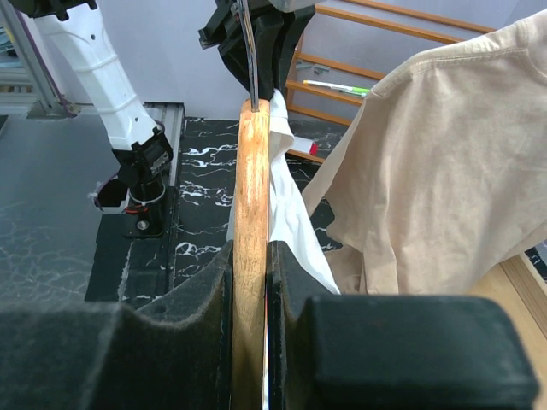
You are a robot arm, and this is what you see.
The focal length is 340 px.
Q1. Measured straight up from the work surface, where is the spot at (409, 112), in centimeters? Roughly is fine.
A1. roughly 34 centimetres

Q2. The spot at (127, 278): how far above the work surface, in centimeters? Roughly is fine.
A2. roughly 0 centimetres

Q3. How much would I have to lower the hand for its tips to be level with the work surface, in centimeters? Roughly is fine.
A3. roughly 38 centimetres

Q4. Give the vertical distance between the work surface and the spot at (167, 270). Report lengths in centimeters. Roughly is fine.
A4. roughly 0 centimetres

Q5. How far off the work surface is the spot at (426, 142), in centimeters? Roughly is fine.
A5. roughly 30 centimetres

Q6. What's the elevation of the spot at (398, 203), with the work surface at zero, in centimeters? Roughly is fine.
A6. roughly 23 centimetres

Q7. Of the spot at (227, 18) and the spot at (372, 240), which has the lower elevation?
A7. the spot at (372, 240)

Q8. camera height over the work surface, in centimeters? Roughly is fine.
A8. roughly 51 centimetres

